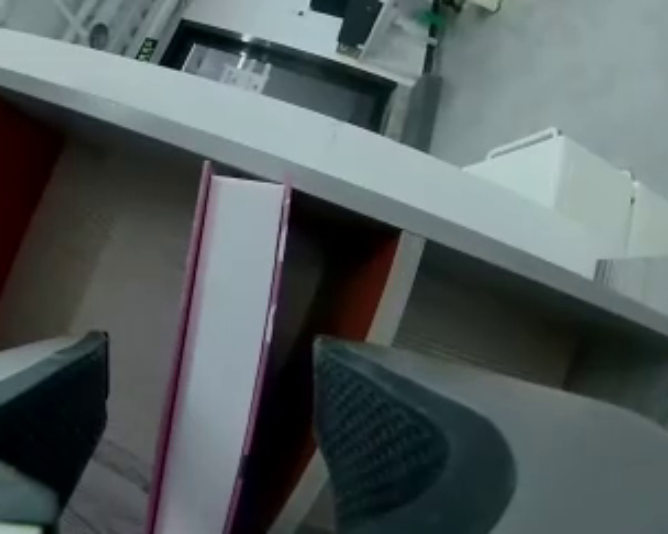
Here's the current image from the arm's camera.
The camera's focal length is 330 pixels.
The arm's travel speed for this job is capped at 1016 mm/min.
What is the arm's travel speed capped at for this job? The travel speed is capped at 1016 mm/min.
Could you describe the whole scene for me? Two dark-tipped gripper fingers reach toward a shelf-like unit with a pale edge and reddish-orange panels inside. Between them stands a flat white object with pinkish-purple edges, something like a book or binder. Beyond the shelf there is a grey floor with some white box-like furniture or equipment and a dark-framed panel.
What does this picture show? It shows a gripper with its fingers on either side of a white, pinkish-purple-edged object standing in a shelf compartment.
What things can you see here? I can see two gripper fingers, a white object with pinkish-purple edges, a shelf with compartments, white box-like items and a grey floor.
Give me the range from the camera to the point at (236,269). Approximately 11.8 cm.
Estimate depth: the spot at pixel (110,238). Approximately 23.9 cm.
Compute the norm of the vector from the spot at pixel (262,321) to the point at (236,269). Approximately 2.1 cm.
